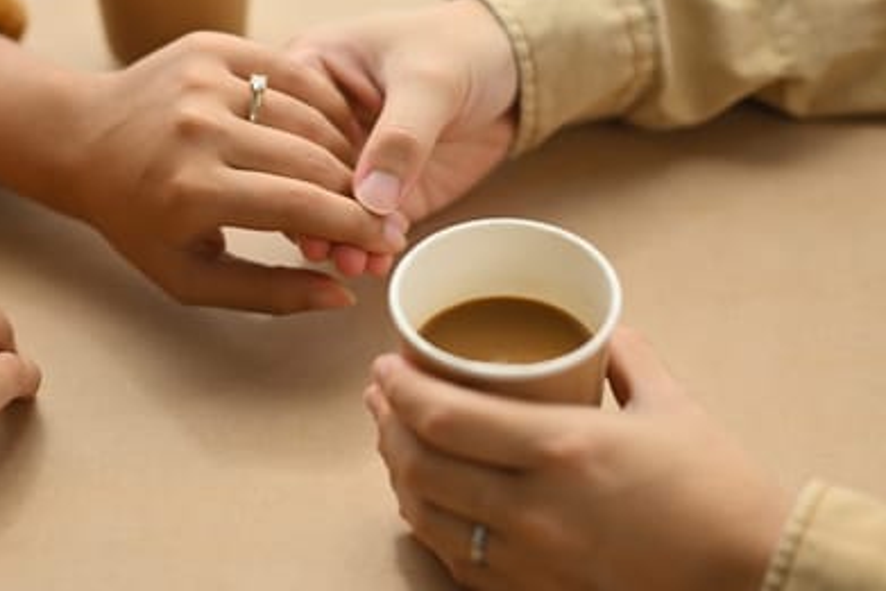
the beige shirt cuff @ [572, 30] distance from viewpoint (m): 1.24
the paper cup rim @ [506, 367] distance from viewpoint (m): 1.03
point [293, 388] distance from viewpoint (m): 1.16
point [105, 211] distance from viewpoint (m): 1.21
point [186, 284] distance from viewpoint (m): 1.19
